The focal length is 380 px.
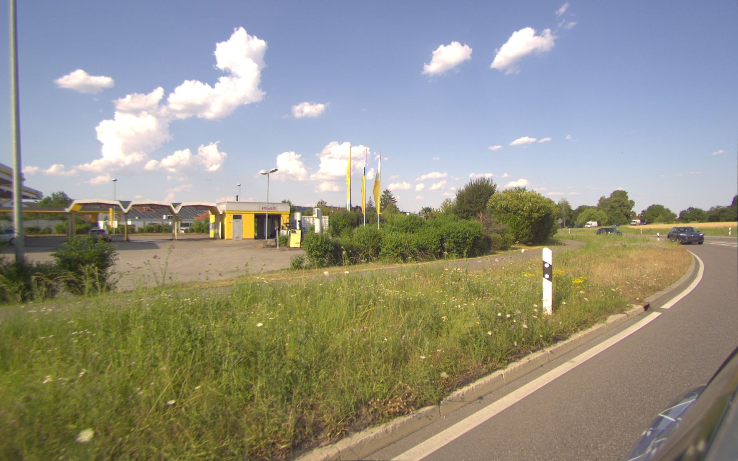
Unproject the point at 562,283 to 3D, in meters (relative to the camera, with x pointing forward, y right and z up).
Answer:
(7.65, 3.97, -1.11)

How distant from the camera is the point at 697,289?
912 cm

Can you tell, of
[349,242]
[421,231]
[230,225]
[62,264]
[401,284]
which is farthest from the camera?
[230,225]

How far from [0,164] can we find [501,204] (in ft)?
115

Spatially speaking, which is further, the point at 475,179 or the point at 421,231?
the point at 475,179

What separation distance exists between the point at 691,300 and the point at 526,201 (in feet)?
65.0

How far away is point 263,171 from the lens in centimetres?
3069

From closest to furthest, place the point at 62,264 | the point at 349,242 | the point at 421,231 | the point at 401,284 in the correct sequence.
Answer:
the point at 401,284 → the point at 62,264 → the point at 349,242 → the point at 421,231

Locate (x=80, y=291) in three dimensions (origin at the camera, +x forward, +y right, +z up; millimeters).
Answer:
(8828, -6563, -1450)

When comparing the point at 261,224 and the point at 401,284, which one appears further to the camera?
the point at 261,224

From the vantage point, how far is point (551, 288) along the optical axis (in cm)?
681

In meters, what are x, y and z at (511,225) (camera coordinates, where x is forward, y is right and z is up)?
(27.22, 10.47, 0.06)

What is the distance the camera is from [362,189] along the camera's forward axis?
127 ft

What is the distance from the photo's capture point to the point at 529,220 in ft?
88.4

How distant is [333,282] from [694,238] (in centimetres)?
4160

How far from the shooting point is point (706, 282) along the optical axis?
10.2 meters

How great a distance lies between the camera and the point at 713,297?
26.5ft

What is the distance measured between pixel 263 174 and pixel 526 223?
20.4 m

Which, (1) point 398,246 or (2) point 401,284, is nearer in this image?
(2) point 401,284

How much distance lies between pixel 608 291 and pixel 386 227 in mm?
11027

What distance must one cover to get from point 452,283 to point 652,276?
255 inches

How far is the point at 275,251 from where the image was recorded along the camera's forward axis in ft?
85.4

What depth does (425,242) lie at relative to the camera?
1694 centimetres
